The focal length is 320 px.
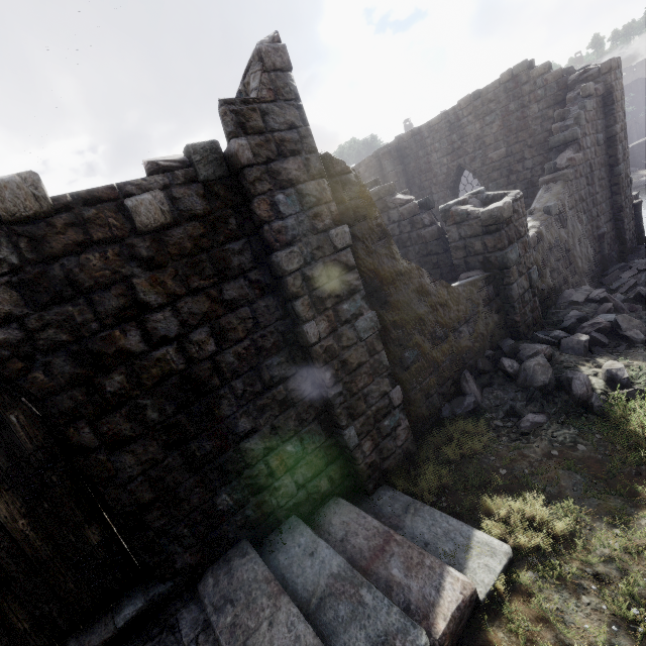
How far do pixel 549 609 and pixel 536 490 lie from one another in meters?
1.56

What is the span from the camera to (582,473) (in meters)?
4.64

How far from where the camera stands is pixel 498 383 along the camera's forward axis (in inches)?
275

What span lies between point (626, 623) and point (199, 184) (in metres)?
6.43

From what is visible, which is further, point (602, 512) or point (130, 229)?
point (602, 512)

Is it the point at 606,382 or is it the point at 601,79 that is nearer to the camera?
the point at 606,382

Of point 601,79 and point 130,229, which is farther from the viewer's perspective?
point 601,79

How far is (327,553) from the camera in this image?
4.03 metres

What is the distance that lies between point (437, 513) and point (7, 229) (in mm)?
5993

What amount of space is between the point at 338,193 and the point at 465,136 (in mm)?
14839

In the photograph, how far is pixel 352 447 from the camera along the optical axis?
505cm

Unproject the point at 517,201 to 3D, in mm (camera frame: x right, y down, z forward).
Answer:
(4650, -2911, 7730)

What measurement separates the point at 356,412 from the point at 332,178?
3787mm

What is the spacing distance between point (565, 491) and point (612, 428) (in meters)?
1.44

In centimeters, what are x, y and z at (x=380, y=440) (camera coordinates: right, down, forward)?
(96, 197, 541)

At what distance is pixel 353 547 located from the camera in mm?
4266

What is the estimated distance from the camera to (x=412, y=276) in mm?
6238

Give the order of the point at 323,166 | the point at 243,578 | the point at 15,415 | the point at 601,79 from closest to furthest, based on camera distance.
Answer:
the point at 15,415 < the point at 243,578 < the point at 323,166 < the point at 601,79

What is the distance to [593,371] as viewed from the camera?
6410mm

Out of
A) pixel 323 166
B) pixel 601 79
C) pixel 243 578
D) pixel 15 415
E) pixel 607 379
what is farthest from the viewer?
pixel 601 79

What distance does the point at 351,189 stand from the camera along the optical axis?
5.46 meters

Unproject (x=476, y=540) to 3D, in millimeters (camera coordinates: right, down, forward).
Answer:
(1902, 2687, 3990)

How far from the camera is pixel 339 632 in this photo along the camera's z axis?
3.21m
